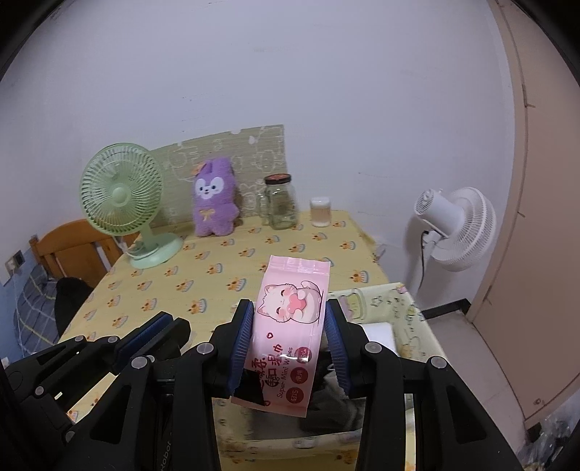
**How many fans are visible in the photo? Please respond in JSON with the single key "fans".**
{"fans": 2}

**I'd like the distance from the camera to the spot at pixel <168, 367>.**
68 mm

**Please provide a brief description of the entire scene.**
A black robotic gripper holds a pink rectangular item with a cartoon animal face in front of an open patterned bin. Behind it stands a table with a patterned yellow covering, on which a plush toy and a glass jar are placed. A plain pale wall forms the background, and a wooden chair stands to the left of the table.

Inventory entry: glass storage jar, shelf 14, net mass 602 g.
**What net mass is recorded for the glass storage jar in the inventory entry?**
The recorded net mass of the glass storage jar is 602 g.

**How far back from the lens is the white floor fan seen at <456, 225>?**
528 mm

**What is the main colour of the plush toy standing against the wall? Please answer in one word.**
Purple

